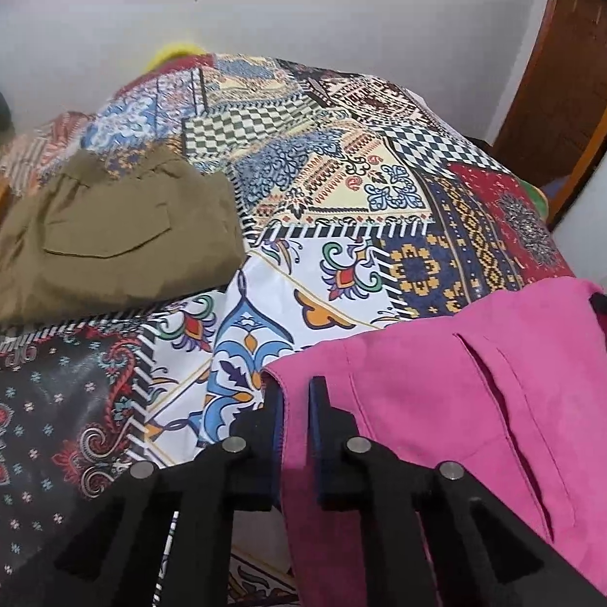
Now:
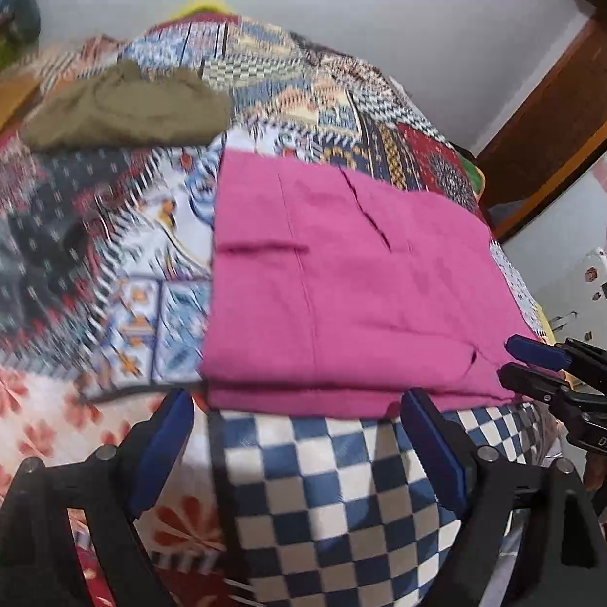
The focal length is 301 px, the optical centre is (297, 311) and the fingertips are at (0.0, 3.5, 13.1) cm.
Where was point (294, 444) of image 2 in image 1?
out of view
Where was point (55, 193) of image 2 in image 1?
[29, 450]
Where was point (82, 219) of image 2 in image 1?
[80, 486]
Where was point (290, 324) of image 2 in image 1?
out of view
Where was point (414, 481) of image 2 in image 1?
out of view
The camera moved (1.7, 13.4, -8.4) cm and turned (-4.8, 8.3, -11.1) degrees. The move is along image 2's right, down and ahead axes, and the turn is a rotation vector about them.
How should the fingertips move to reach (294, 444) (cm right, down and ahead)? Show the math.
In image 1: out of view, so can't triangulate
Estimated depth ≈ 11.8 cm
Right of the camera ≈ -0.1 cm
Down from the camera ≈ 5.6 cm
From the fingertips = (right, down, depth) - fingertips = (-0.1, 5.6, 11.8) - (0.0, 3.5, 13.1) = (-0.1, 2.1, -1.3) cm
Between the fingers? maybe
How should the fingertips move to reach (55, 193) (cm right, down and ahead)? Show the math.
In image 1: (29, 450)
Lens distortion: too large to triangulate
Estimated depth ≈ 17.0 cm
Right of the camera ≈ -19.5 cm
Down from the camera ≈ -9.6 cm
From the fingertips = (right, down, depth) - fingertips = (-19.5, -9.6, 17.0) - (0.0, 3.5, 13.1) = (-19.5, -13.1, 3.9) cm
Between the fingers? no
